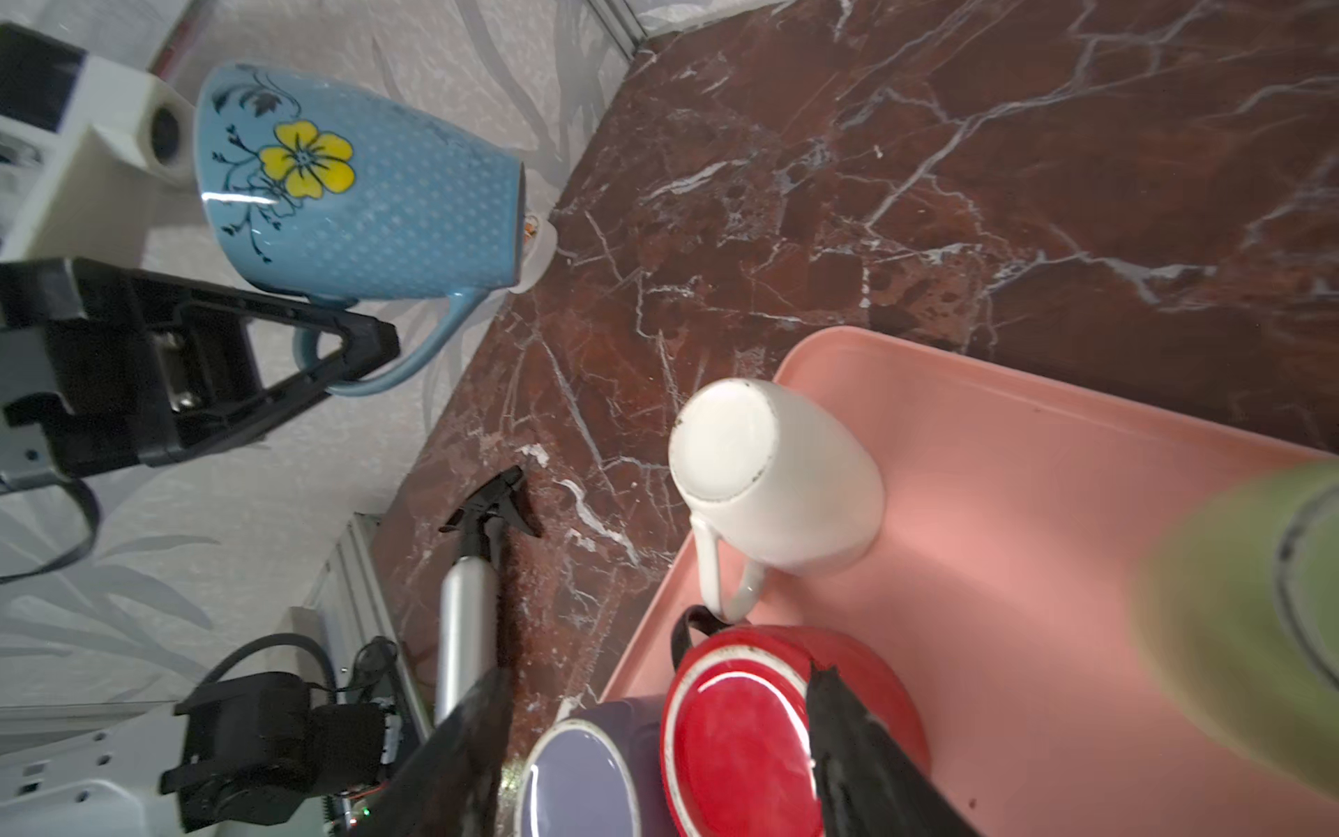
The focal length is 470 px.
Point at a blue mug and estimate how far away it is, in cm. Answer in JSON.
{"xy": [377, 210], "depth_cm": 17.8}
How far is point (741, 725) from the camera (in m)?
0.175
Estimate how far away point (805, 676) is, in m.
0.165
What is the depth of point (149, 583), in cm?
55.6
